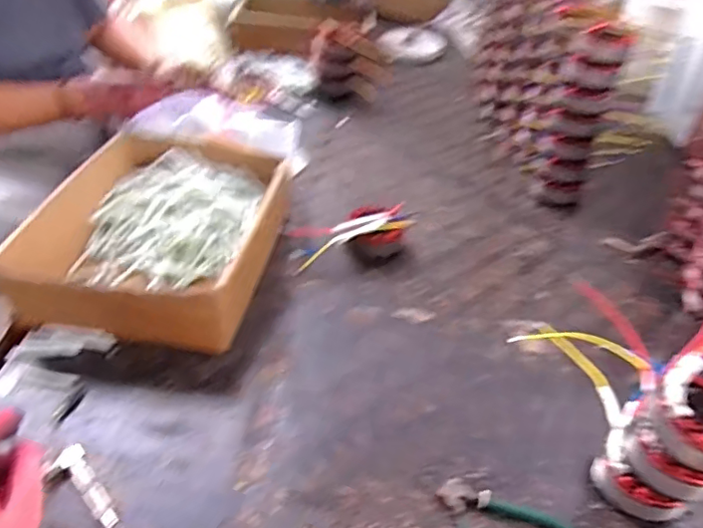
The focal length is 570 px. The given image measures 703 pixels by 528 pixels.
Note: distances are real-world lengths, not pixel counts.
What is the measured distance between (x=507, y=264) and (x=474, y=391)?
253 millimetres

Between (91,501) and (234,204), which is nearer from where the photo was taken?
(91,501)

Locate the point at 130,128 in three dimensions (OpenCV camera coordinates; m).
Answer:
(-0.294, -0.181, 0.814)

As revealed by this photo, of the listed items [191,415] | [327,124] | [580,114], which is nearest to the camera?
[191,415]

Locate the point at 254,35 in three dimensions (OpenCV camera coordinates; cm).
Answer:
(-22.0, -52.6, 138.8)

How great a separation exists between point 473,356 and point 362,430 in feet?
0.55

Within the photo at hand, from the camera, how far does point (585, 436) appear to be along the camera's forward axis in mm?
567

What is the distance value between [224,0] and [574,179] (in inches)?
39.80

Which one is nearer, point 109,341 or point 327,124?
point 109,341

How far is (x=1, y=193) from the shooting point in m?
0.98

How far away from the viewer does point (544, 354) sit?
65.5cm

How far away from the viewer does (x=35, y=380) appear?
1.992 feet

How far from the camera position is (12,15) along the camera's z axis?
1.00 meters

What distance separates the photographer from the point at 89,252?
759mm

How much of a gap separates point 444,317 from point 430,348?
0.06m

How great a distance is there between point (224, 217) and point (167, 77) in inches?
14.10

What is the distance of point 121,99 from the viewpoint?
1.06 m

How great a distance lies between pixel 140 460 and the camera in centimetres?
53.5

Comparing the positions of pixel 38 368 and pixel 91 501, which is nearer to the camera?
pixel 91 501

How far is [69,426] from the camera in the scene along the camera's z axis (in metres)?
0.57

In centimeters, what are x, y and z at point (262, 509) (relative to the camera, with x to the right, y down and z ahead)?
(-8.0, 22.1, 50.7)

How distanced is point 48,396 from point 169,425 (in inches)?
5.16

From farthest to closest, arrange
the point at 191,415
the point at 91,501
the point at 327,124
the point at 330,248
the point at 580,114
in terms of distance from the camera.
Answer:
the point at 327,124, the point at 580,114, the point at 330,248, the point at 191,415, the point at 91,501
